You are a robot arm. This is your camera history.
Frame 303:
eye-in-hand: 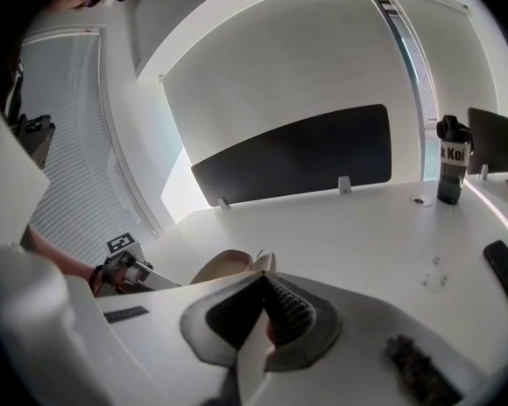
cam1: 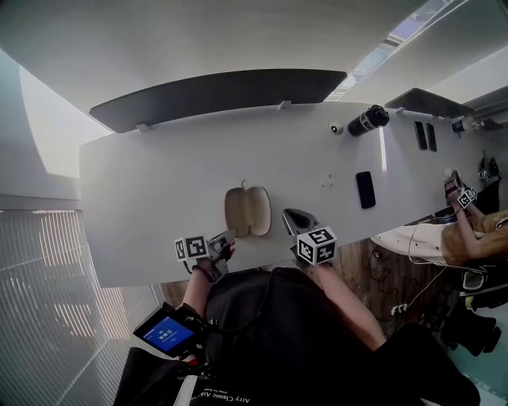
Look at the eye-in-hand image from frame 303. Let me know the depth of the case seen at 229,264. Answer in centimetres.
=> 26.5 centimetres
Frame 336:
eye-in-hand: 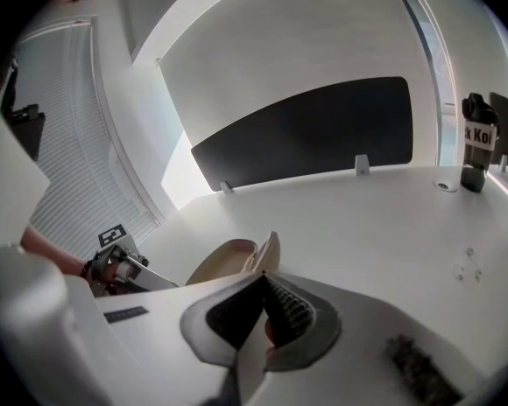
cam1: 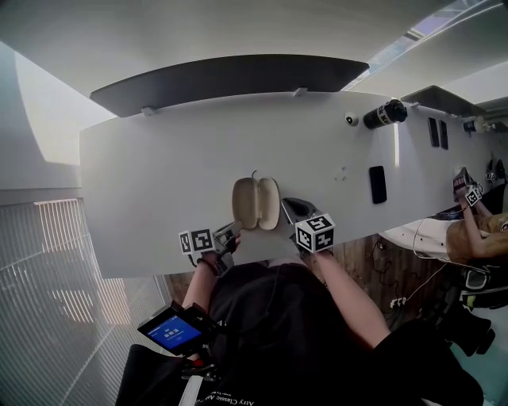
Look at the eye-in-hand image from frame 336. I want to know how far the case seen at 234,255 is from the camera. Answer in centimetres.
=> 22.7 centimetres
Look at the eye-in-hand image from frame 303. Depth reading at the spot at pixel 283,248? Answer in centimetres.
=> 28.0 centimetres
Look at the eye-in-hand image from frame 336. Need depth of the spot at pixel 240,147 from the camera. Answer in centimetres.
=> 45.0 centimetres
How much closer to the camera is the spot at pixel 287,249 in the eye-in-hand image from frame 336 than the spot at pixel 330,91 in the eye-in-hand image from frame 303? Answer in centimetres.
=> 16.3 centimetres
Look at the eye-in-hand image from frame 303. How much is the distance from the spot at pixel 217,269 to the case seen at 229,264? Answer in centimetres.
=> 2.6 centimetres
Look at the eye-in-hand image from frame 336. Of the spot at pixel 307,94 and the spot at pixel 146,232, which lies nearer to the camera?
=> The spot at pixel 307,94
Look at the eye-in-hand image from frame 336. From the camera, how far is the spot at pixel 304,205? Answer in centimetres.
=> 30.2 centimetres
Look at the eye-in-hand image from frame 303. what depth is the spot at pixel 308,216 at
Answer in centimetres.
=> 34.7 centimetres
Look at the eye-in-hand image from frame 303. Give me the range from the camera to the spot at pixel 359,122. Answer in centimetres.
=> 26.0 centimetres
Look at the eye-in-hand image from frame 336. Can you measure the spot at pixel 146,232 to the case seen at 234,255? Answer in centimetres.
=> 67.1 centimetres
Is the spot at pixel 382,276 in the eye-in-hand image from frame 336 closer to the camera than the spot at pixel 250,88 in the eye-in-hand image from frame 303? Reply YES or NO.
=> YES
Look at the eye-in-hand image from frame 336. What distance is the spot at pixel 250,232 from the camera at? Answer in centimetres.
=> 30.0 centimetres
